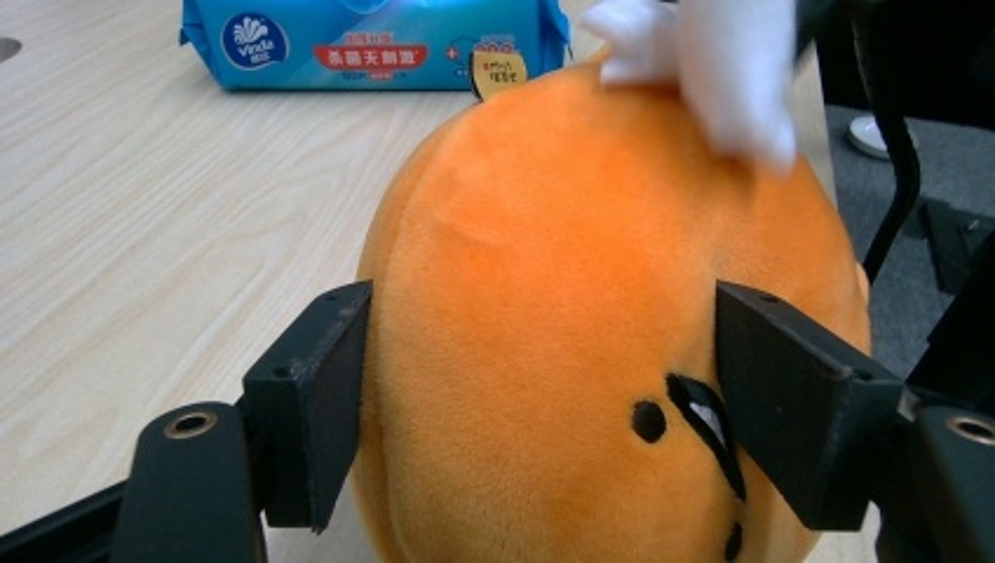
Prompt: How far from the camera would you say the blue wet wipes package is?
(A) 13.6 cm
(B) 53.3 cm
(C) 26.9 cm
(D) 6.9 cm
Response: (C) 26.9 cm

